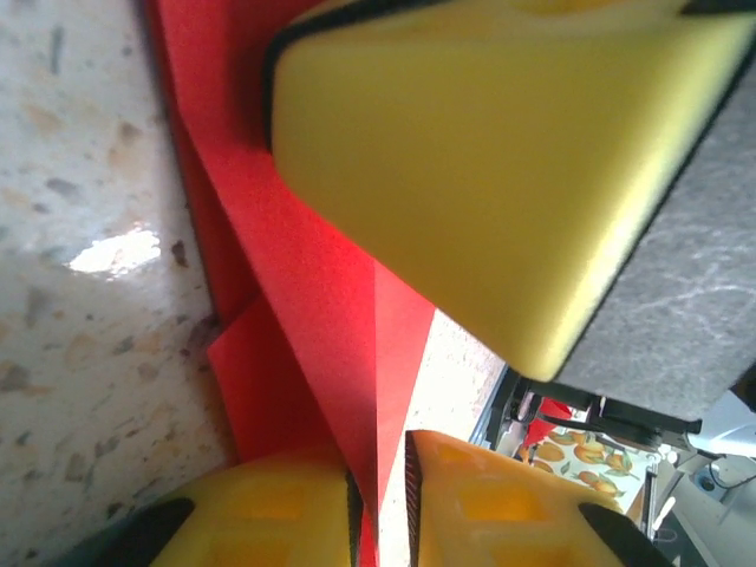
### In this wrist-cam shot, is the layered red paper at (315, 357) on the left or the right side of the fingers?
Left.

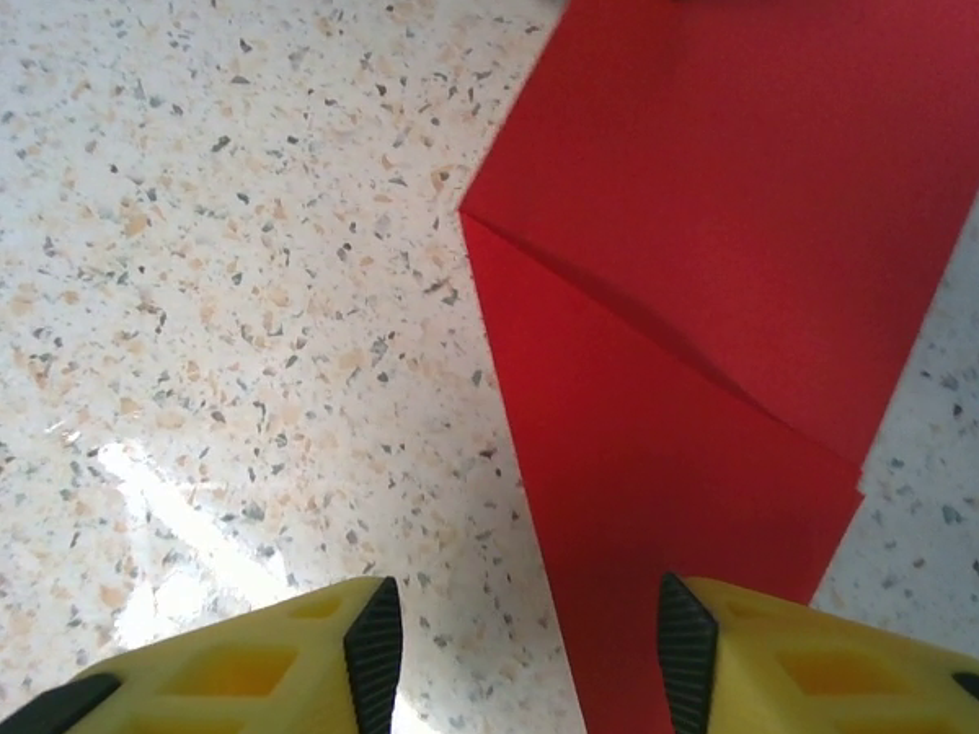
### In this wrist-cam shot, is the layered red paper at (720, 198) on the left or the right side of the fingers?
Right.

